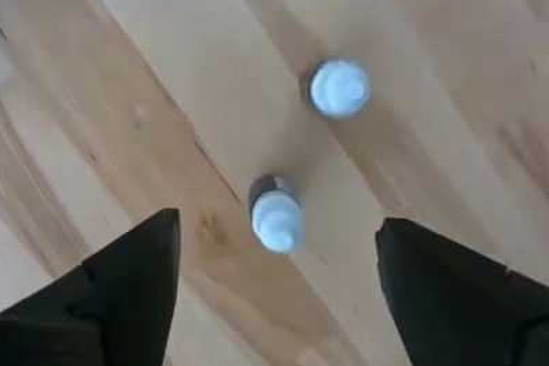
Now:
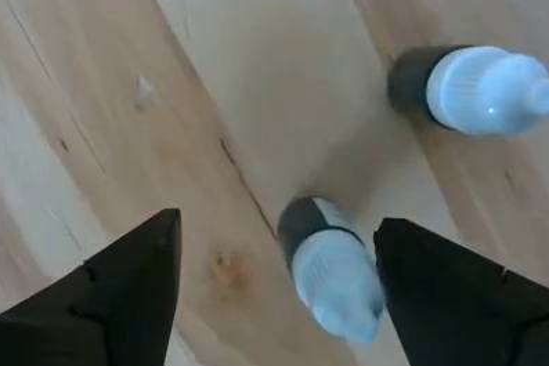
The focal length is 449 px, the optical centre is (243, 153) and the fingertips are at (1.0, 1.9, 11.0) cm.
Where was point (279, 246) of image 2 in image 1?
[247, 212]
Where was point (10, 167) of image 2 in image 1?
[60, 177]
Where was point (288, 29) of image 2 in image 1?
[228, 62]
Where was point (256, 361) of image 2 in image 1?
[241, 294]
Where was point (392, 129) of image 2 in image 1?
[309, 118]
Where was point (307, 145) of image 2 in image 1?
[254, 138]
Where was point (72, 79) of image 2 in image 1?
[93, 112]
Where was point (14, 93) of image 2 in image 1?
[58, 127]
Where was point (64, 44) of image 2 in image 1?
[85, 91]
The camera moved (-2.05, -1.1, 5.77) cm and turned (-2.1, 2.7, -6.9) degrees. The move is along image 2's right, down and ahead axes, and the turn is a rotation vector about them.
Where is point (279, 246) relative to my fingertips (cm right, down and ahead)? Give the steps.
In image 1: (247, 212)
Lens distortion: small
Without the rotation = (247, 212) rotated by (2.1, -2.7, 6.9) degrees = (220, 194)
Shift in x = 220 − 279 = -59 px
Pixels from centre = 220 − 243 = -23 px
Depth = (focal length × move right − pixels from centre × move ahead) / shift = (449 × (-2.05) − (-23) × 5.77) / (-59) = (-920.45 − (-132.71)) / (-59) = -787.74 / (-59) = 13.4 cm
Right of the camera = (x − centre x) × depth / focal length = (279 − 243) × 13.4 / 449 = 1.1 cm
Down from the camera = (y − centre y) × depth / focal length = (246 − 153) × 13.4 / 449 = 2.8 cm
From the fingertips = (right, down, depth) − fingertips = (1.1, 2.8, 13.4) − (1.0, 1.9, 11.0) = (0.1, 0.9, 2.4) cm
Would the fingertips close on that exact spot? no
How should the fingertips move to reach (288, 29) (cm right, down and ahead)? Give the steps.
In image 1: (228, 62)
Lens distortion: small
Without the rotation = (228, 62) rotated by (2.1, -2.7, 6.9) degrees = (219, 42)
Shift in x = 219 − 288 = -69 px
Pixels from centre = 219 − 243 = -24 px
Depth = (focal length × move right − pixels from centre × move ahead) / shift = (449 × (-2.05) − (-24) × 5.77) / (-69) = (-920.45 − (-138.48)) / (-69) = -781.97 / (-69) = 11.3 cm
Right of the camera = (x − centre x) × depth / focal length = (288 − 243) × 11.3 / 449 = 1.1 cm
Down from the camera = (y − centre y) × depth / focal length = (29 − 153) × 11.3 / 449 = -3.1 cm
From the fingertips = (right, down, depth) − fingertips = (1.1, -3.1, 11.3) − (1.0, 1.9, 11.0) = (0.1, -5.0, 0.3) cm
Would the fingertips close on that exact spot? no
